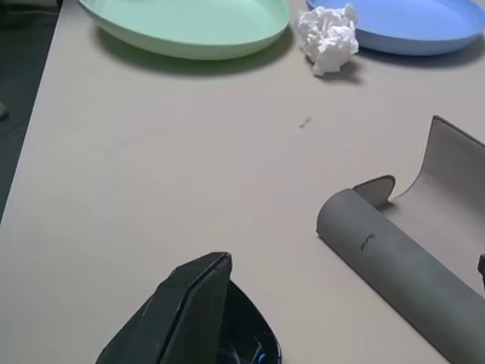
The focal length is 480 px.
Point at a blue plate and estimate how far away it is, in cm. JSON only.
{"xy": [410, 16], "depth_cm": 51.4}
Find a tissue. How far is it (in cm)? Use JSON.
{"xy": [326, 30], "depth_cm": 38.8}
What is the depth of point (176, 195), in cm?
27.4
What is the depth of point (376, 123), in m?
0.358
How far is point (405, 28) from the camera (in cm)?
48.6
